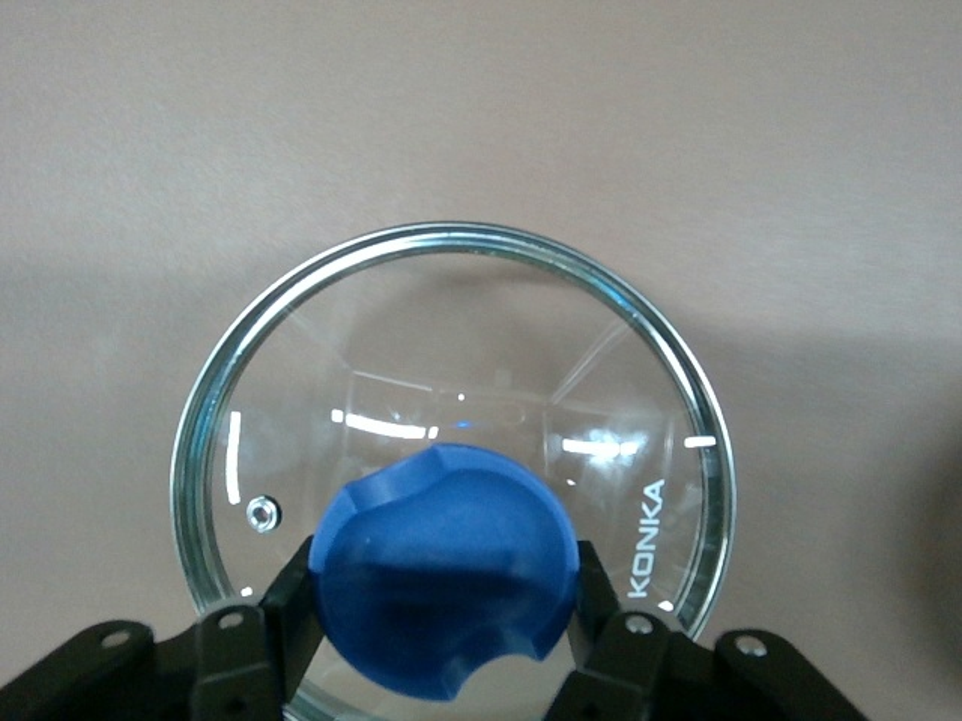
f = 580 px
First claim: the lid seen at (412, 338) is nearer the camera than the blue knob. Second claim: the blue knob is nearer the camera than the lid. Which is false, the second claim or the first claim?
The first claim.
With a gradient filter shading the lower part of the frame, which of the blue knob or the lid receives heavier shading?
The blue knob.
